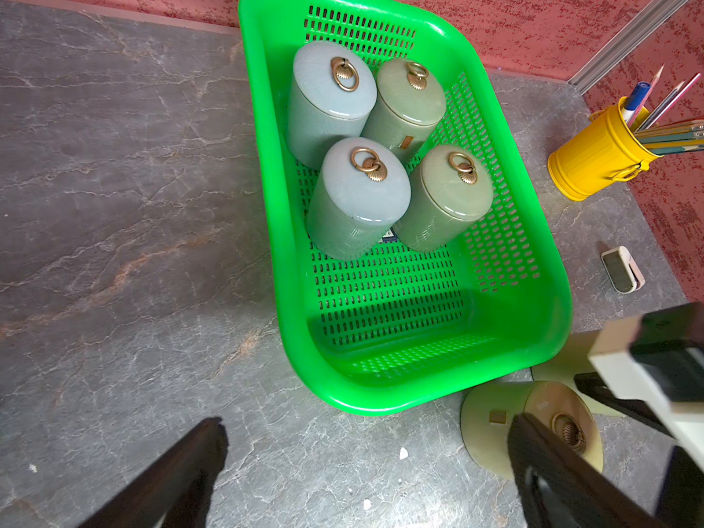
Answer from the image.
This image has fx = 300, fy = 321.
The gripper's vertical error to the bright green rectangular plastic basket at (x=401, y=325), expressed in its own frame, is 108 mm down.
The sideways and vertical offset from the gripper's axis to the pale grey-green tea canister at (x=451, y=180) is 78 mm right and 27 mm up.
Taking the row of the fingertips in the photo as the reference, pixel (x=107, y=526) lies below it.
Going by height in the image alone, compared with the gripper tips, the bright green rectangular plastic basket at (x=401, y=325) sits higher.
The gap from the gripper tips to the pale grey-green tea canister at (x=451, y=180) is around 229 mm.
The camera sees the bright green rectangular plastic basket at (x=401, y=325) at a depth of 312 mm.
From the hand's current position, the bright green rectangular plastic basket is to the right.
